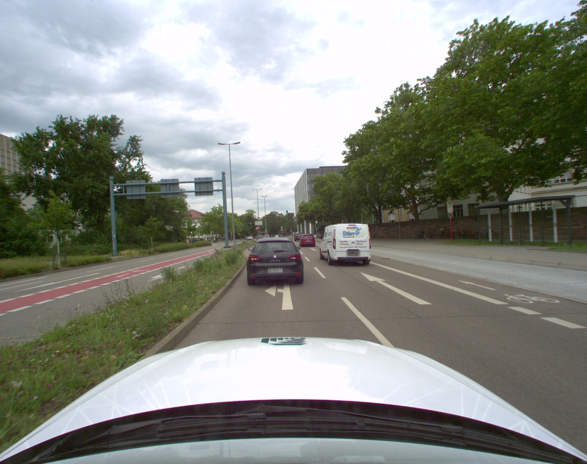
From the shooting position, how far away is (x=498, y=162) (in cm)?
2114

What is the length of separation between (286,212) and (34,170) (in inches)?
1622

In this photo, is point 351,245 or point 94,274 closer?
point 351,245

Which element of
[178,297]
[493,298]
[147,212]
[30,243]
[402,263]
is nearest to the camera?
[178,297]

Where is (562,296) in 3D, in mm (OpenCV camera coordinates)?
(5885, 1405, 6290)

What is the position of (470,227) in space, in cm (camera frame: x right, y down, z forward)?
(1706, -40, 2738)

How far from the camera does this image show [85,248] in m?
29.6

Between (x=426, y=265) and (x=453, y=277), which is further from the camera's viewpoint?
(x=426, y=265)

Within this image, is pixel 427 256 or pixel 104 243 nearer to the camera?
pixel 427 256

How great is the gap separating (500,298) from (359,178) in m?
25.4

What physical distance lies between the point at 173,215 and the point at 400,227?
45010 mm

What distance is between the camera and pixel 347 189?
3683cm

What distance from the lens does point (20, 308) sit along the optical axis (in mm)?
6958

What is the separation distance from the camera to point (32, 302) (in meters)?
7.70

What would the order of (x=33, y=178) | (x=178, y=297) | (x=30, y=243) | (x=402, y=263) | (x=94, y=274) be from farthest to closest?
(x=33, y=178) > (x=30, y=243) > (x=94, y=274) > (x=402, y=263) > (x=178, y=297)

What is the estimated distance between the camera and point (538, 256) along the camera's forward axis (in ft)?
37.5

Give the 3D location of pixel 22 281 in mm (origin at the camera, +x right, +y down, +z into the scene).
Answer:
(-14415, 2585, 13704)

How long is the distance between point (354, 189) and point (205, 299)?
32395mm

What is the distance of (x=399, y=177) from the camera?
26397 mm

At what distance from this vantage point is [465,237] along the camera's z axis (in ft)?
91.5

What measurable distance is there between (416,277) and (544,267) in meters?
4.68

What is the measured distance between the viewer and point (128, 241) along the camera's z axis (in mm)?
37866

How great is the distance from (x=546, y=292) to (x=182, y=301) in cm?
831
